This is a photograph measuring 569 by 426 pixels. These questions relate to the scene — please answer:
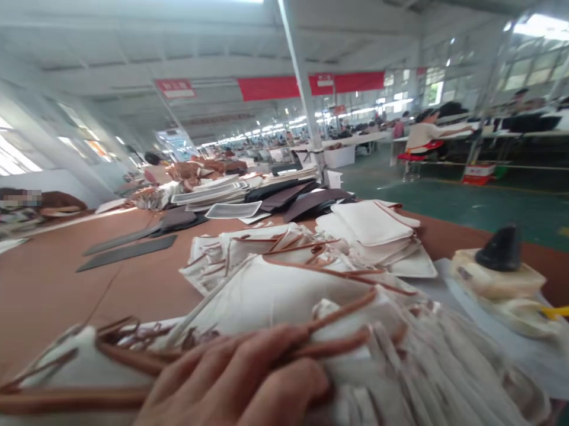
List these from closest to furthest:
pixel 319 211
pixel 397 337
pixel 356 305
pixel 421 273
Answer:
pixel 397 337
pixel 356 305
pixel 421 273
pixel 319 211

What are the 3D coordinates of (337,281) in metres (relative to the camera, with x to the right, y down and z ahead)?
(0.067, 0.115, 0.225)

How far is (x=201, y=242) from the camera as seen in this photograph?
73.1cm

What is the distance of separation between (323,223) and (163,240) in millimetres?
953

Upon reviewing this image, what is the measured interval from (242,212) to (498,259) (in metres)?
1.14

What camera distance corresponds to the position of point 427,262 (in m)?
0.47

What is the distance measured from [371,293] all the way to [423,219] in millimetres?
806

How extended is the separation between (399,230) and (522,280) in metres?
0.27

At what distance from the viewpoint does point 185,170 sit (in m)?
1.72

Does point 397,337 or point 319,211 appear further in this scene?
point 319,211

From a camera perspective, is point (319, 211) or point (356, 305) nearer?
point (356, 305)

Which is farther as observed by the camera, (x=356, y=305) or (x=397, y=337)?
(x=356, y=305)

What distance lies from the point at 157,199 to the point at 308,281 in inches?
76.26

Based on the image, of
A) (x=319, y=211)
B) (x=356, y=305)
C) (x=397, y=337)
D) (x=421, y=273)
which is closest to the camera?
(x=397, y=337)

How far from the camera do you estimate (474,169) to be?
236.5 cm

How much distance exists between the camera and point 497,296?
31.0 cm

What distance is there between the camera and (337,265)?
0.30m

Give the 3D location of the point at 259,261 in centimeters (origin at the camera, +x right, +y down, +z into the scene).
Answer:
(-3.9, 10.4, 30.5)

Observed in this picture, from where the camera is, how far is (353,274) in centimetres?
23.0

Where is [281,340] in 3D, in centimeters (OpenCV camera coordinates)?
(-0.2, 11.7, 12.7)

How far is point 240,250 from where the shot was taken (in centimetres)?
59.1

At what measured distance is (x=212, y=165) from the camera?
182.9 cm

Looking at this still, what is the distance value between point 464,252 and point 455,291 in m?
0.13
